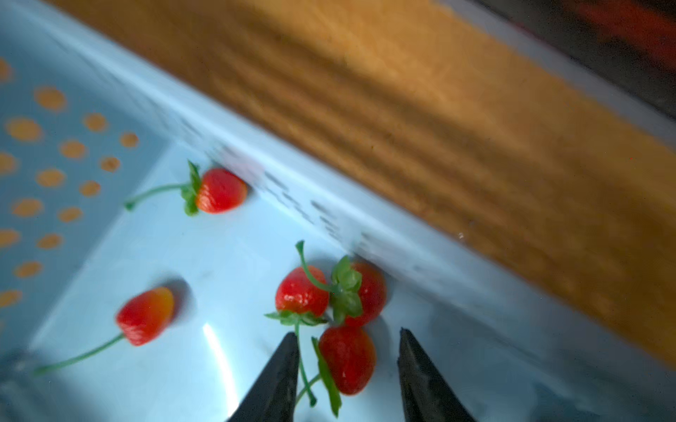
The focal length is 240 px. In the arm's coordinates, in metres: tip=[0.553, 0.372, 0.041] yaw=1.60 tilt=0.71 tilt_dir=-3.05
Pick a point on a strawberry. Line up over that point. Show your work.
Strawberry: pixel (214, 194)
Spot straight below the gripper: (341, 339)
Error right in the picture ≈ -0.063 m
Error up in the picture ≈ 0.061 m
Picture right, in the arm's axes = (cos(yaw), sin(yaw)) = (cos(1.60), sin(1.60)) = (-0.029, 1.000)
Picture up, in the arm's axes = (-sin(yaw), cos(yaw)) = (-1.000, -0.029)
Move = error right · picture right + error up · picture up = -0.063 · (-0.029, 1.000) + 0.061 · (-1.000, -0.029) = (-0.059, -0.065) m
Goal = tip + move = (0.553, 0.372) + (-0.059, -0.065) = (0.494, 0.307) m
Distance to move = √((-0.059)² + (-0.065)²) = 0.088 m
Lined up before the move (within 0.02 m)? 0.088 ≥ 0.02, so no
